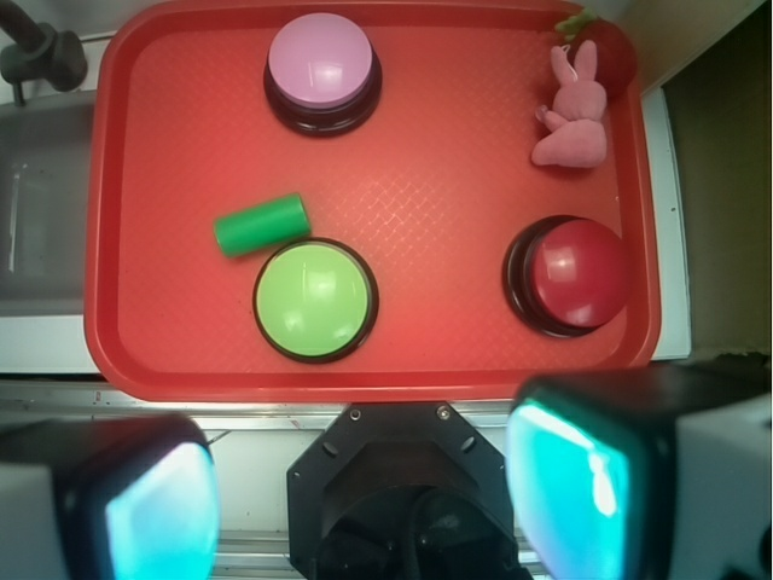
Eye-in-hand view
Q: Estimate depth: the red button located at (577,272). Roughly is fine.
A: about 26cm
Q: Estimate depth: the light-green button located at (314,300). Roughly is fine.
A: about 25cm
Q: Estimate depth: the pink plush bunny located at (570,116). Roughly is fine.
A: about 27cm
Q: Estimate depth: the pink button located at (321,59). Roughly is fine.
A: about 26cm
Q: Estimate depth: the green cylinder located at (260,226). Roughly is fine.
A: about 26cm
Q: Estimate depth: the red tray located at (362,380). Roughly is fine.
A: about 28cm
